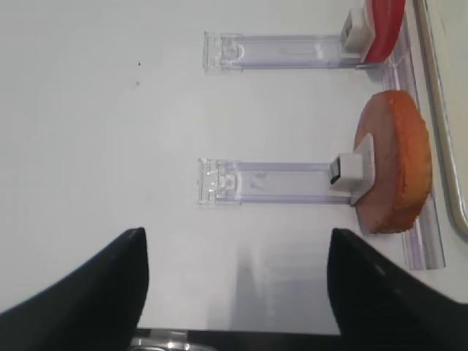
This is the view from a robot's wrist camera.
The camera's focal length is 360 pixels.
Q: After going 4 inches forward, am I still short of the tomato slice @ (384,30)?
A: Yep.
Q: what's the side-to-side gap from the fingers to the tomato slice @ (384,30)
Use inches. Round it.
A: 4 inches right.
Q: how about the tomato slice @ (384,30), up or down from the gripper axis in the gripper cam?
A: Up.
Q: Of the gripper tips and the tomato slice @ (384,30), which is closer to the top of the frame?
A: The tomato slice @ (384,30).
